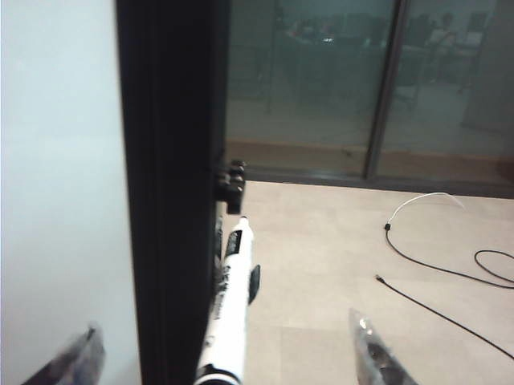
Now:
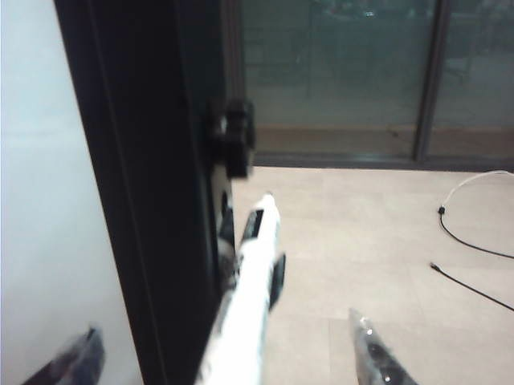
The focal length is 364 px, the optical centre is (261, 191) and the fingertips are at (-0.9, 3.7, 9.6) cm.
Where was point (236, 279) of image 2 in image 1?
[226, 282]
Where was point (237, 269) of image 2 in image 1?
[225, 276]
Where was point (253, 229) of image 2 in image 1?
[235, 246]
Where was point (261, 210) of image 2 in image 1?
[240, 230]
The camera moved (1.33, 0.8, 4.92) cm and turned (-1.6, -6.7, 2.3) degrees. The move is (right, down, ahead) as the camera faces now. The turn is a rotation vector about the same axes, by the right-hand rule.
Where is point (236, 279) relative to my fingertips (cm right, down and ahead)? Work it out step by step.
Match in image 1: (226, 282)
Lens distortion: small
Corrected for the turn = (226, 282) rotated by (1.6, 6.7, -2.3) degrees = (272, 271)
Shift in x = 272 − 236 = 36 px
Pixels from centre = 272 − 261 = 11 px
Depth = (focal length × move right − pixels from centre × move ahead) / shift = (364 × 1.33 − 11 × 4.92) / 36 = (484.12 − 54.12) / 36 = 430 / 36 = 11.9 cm
Right of the camera = (x − centre x) × depth / focal length = (236 − 261) × 11.9 / 364 = -0.8 cm
Down from the camera = (y − centre y) × depth / focal length = (279 − 191) × 11.9 / 364 = 2.9 cm
Offset = (right, down, depth) − fingertips = (-0.8, 2.9, 11.9) − (-0.9, 3.7, 9.6) = (0.1, -0.8, 2.3) cm
Is that point where the fingertips would close? no
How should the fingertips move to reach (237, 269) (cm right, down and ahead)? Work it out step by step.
Match in image 1: (225, 276)
Lens distortion: small
Corrected for the turn = (225, 276) rotated by (1.6, 6.7, -2.3) degrees = (271, 266)
Shift in x = 271 − 237 = 34 px
Pixels from centre = 271 − 261 = 10 px
Depth = (focal length × move right − pixels from centre × move ahead) / shift = (364 × 1.33 − 10 × 4.92) / 34 = (484.12 − 49.2) / 34 = 434.92 / 34 = 12.8 cm
Right of the camera = (x − centre x) × depth / focal length = (237 − 261) × 12.8 / 364 = -0.8 cm
Down from the camera = (y − centre y) × depth / focal length = (269 − 191) × 12.8 / 364 = 2.7 cm
Offset = (right, down, depth) − fingertips = (-0.8, 2.7, 12.8) − (-0.9, 3.7, 9.6) = (0.1, -1.0, 3.2) cm
Is that point where the fingertips would close? no
